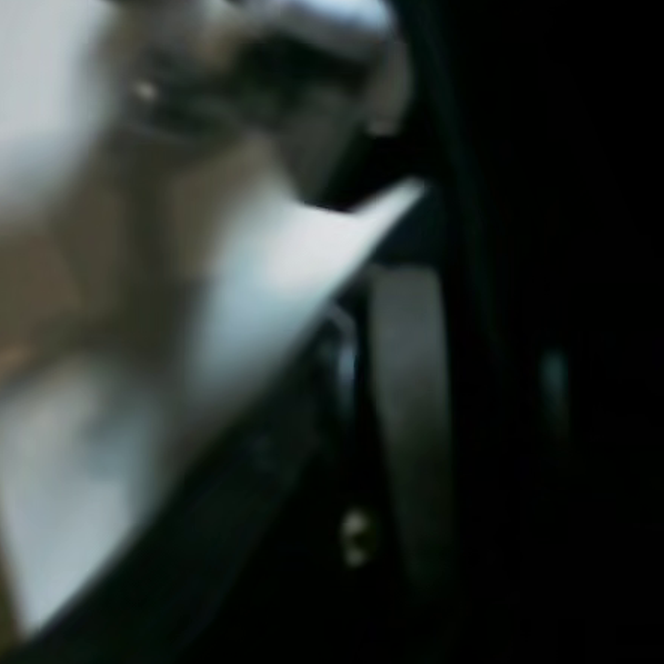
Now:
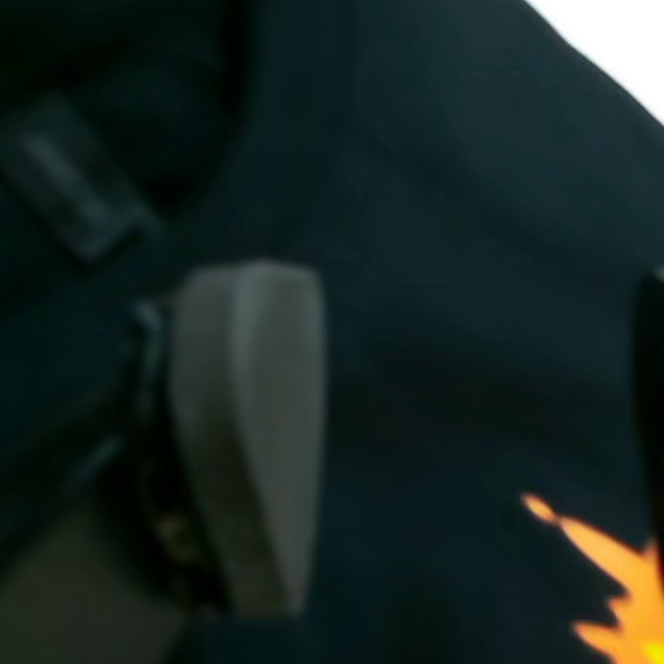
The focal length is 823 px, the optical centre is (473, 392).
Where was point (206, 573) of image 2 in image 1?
on the gripper
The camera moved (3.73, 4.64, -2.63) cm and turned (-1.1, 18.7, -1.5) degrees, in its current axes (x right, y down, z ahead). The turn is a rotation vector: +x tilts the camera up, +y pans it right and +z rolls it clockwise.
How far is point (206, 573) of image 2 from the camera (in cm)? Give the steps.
Same point in image 1: it moves with the camera, so can't triangulate
Depth by eye ≈ 9.3 cm
